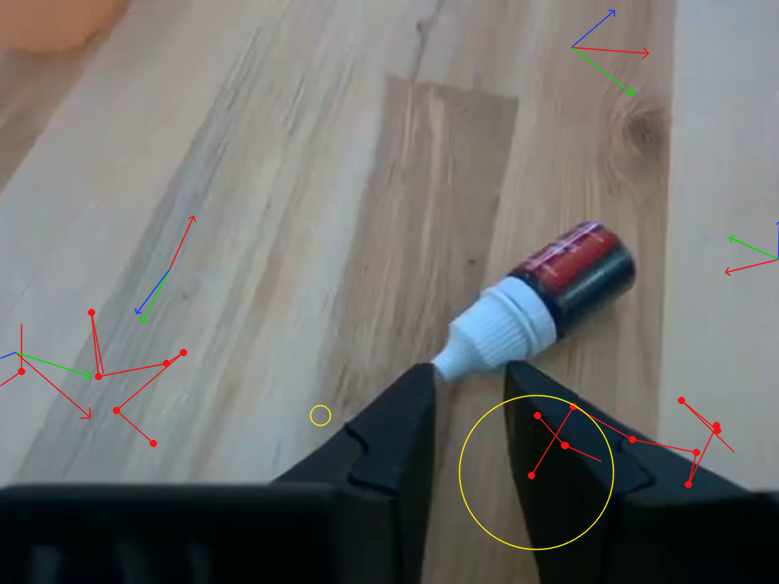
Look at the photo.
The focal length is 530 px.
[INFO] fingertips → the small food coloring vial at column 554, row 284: 0.027 m.
